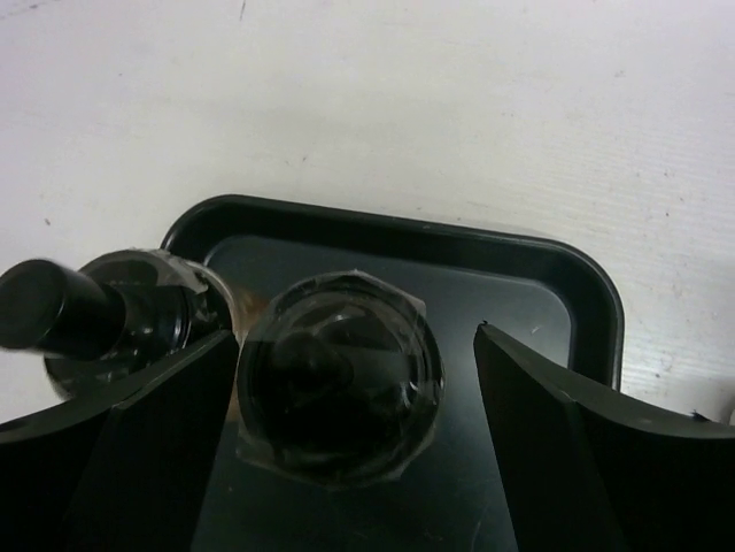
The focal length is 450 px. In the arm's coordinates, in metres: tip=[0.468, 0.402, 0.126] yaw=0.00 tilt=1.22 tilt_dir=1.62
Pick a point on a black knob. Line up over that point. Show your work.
Black knob: at (57, 311)
Going straight down, the gripper lands at: (354, 338)
Error right in the image ~ -0.067 m
Error up in the image ~ -0.001 m
Image right, in the arm's axes = (cos(yaw), sin(yaw)) = (cos(0.00), sin(0.00)) = (1.000, 0.000)
Image up, in the arm's axes = (-sin(yaw), cos(yaw)) = (0.000, 1.000)
Move = error right * image right + error up * image up = -0.067 * (1.000, 0.000) + (-0.001) * (0.000, 1.000) = (-0.067, -0.001) m
Goal = tip + move = (0.468, 0.402) + (-0.067, -0.001) = (0.401, 0.401) m
Length of the move = sqrt((-0.067)**2 + (-0.001)**2) = 0.067 m
Lined up to begin with (within 0.02 m)? 0.067 >= 0.02, so no
